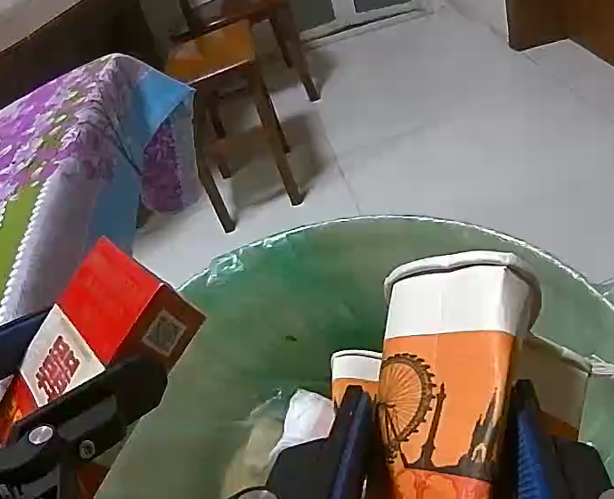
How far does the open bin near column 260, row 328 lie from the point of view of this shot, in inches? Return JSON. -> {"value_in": 11.3}
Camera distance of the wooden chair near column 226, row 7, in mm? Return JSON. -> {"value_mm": 1958}
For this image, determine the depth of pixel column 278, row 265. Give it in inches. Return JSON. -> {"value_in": 10.9}
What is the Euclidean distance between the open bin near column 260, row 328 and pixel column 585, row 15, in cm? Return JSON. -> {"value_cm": 190.7}
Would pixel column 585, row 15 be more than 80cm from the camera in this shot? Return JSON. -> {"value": true}
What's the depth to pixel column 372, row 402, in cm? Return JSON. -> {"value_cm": 11.5}
